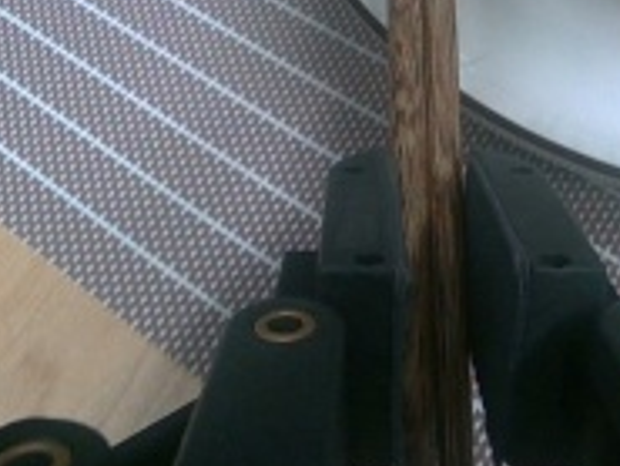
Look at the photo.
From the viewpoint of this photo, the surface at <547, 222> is 8 centimeters away.
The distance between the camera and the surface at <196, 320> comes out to 14 centimeters.
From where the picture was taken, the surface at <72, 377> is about 14 centimeters away.
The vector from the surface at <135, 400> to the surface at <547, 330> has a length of 8 centimeters.
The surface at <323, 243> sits 8 centimeters from the camera.
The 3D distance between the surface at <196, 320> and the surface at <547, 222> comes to 8 centimeters.
